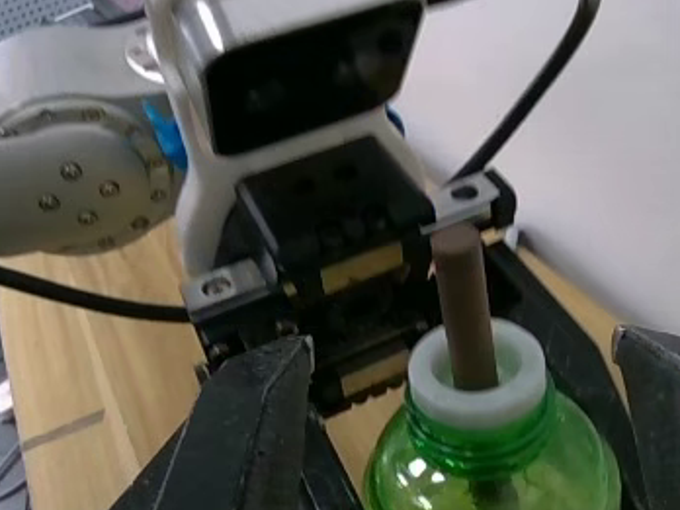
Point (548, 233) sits 44.6 centimetres from the camera.
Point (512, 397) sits 10.2 centimetres from the camera.
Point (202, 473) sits 6.9 centimetres from the camera.
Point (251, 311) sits 15.3 centimetres from the camera.
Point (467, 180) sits 16.3 centimetres from the camera.
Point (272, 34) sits 11.9 centimetres from the camera.
